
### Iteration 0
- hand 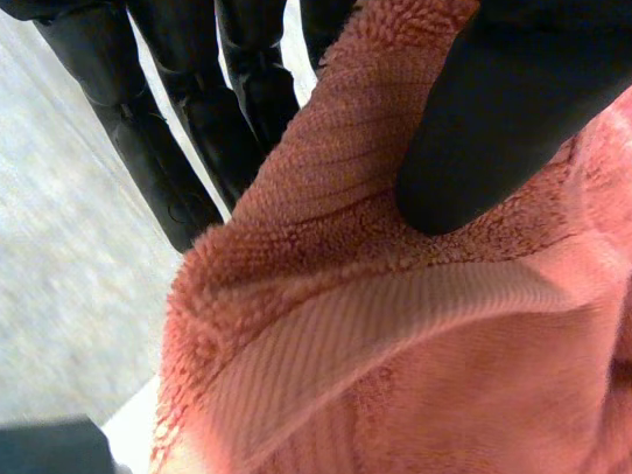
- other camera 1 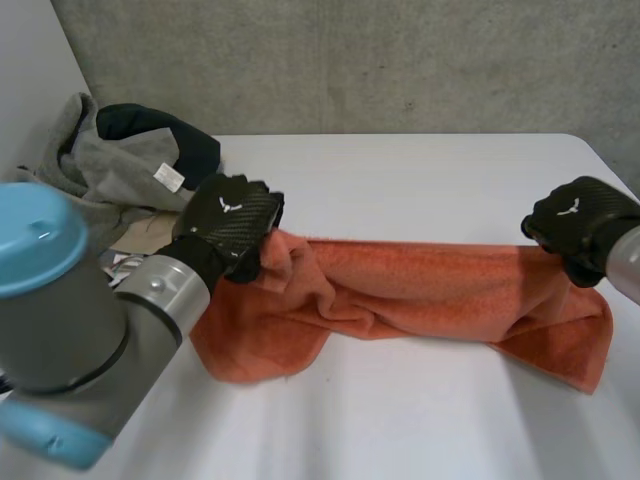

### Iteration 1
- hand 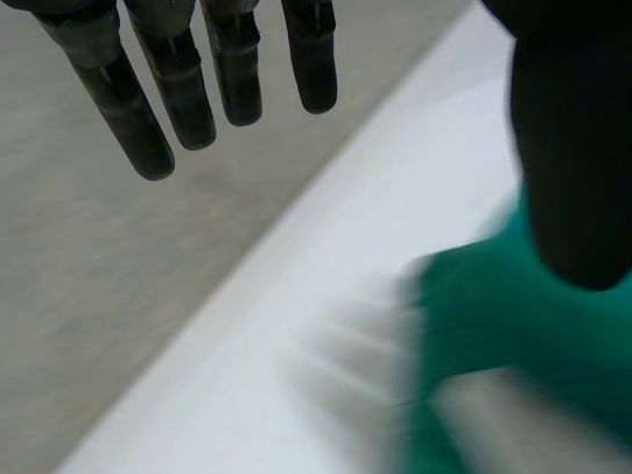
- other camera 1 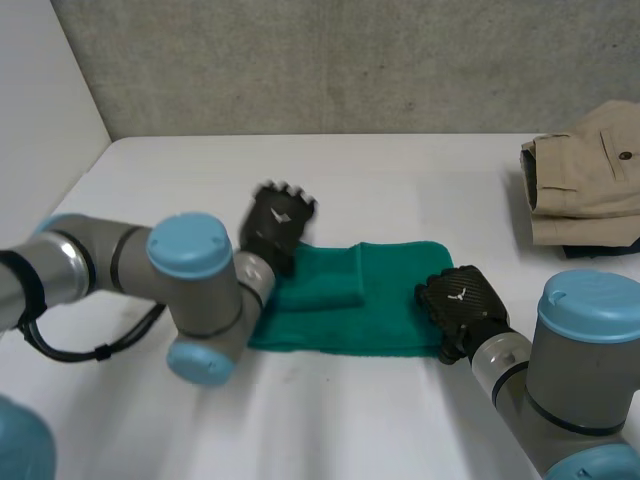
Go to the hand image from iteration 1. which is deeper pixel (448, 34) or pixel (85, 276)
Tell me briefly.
Pixel (448, 34), I'd say.

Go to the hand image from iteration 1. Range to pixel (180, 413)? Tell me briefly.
Roughly 35.9 cm from the viewpoint.

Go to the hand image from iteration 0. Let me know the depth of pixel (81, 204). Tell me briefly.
About 62.2 cm from the camera.

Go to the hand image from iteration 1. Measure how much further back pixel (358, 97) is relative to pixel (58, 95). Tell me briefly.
by 16.1 cm

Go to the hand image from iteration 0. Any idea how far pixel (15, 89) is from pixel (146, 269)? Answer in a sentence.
That's roughly 28.4 cm.

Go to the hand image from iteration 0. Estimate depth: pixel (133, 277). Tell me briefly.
Roughly 65.3 cm.

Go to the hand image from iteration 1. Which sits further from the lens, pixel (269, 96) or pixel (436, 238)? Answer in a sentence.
Pixel (269, 96), it's more distant.

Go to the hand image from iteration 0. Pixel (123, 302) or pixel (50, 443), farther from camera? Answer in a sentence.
I'd go with pixel (123, 302).

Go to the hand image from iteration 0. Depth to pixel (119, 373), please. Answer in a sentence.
It's roughly 64.0 cm from the lens.

